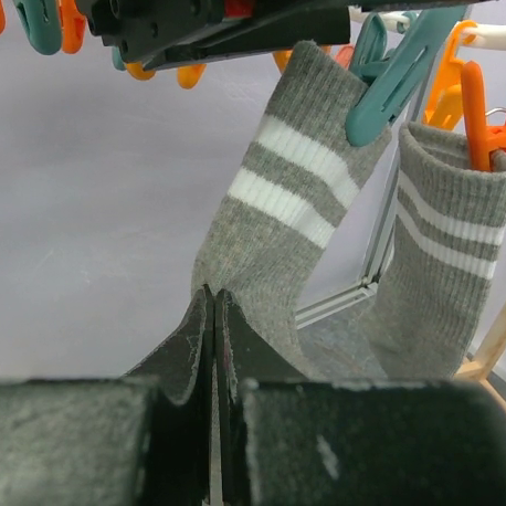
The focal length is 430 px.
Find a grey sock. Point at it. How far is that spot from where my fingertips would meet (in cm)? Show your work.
Where the fingertips would meet: at (216, 302), depth ≈ 14.9 cm
Grey sock: at (419, 326), depth ≈ 23.5 cm
Ahead = object depth − fingertip depth = 23.5 − 14.9 = 8.6 cm
Right of the fingertips ≈ 10.9 cm
Down from the fingertips ≈ 2.5 cm
Straight-line distance = √(ahead² + right² + down²) = √(8.6² + 10.9² + 2.5²) = 14.1 cm
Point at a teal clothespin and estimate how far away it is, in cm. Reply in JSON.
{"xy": [392, 75], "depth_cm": 13.9}
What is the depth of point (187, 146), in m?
0.500
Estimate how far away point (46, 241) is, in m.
0.479
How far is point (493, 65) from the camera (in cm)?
55.2
